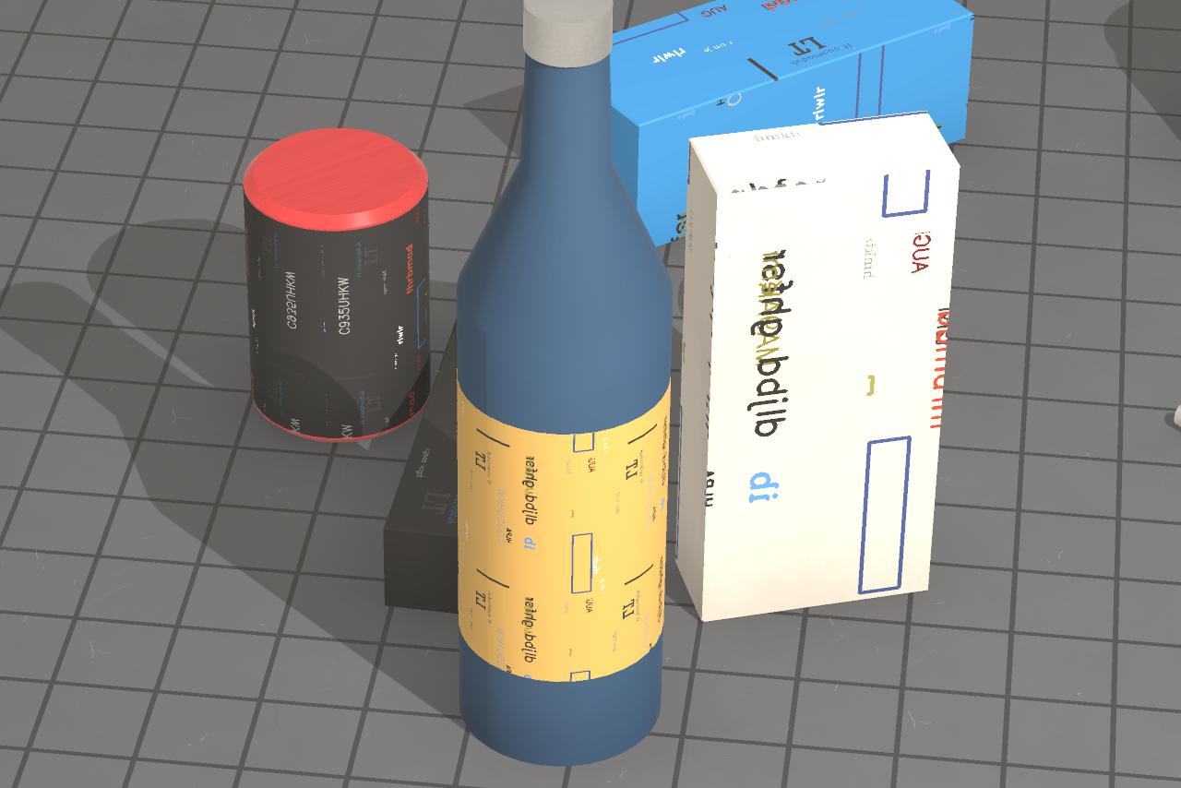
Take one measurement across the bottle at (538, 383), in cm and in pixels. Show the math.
Physical span ≈ 7.5 cm
Edge pixels: (457, 383), (670, 383)
Span in pixels = 670 - 457 = 213 px
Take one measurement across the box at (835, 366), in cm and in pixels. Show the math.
Physical span ≈ 9.8 cm
Edge pixels: (682, 362), (944, 370)
Span in pixels = sqrt((944 - 682)^2 + (370 - 362)^2) = 262 px
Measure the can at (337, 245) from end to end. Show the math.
Physical span ≈ 12.7 cm
Edge pixels: (333, 128), (345, 441)
Span in pixels = sqrt((345 - 333)^2 + (441 - 128)^2) = 313 px
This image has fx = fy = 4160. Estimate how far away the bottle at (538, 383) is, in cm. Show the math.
Distance = focal length * physical span / span in pixels = 4160 * 7.5 / 213 = 146.5 cm
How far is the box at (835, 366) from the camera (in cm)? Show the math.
Distance = focal length * physical span / span in pixels = 4160 * 9.8 / 262 = 155.6 cm
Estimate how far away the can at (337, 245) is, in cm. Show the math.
Distance = focal length * physical span / span in pixels = 4160 * 12.7 / 313 = 168.8 cm
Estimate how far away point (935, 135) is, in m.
1.52
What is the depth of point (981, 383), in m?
1.74
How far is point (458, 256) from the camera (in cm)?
181.4
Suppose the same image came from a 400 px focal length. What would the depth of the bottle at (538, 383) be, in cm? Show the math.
Distance = focal length * physical span / span in pixels = 400 * 7.5 / 213 = 14.1 cm
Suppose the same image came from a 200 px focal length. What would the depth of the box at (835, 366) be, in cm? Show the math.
Distance = focal length * physical span / span in pixels = 200 * 9.8 / 262 = 7.5 cm
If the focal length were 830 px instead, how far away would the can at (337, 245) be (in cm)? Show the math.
Distance = focal length * physical span / span in pixels = 830 * 12.7 / 313 = 33.7 cm
